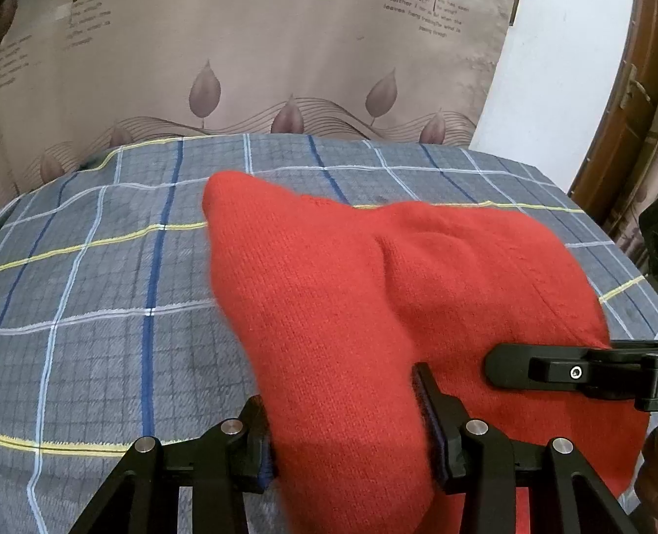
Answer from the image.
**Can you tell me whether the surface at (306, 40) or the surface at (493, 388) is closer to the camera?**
Closer: the surface at (493, 388)

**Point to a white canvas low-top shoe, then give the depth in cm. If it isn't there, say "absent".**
absent

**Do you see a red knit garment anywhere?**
Yep.

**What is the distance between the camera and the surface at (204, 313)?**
Maybe 21.3 cm.

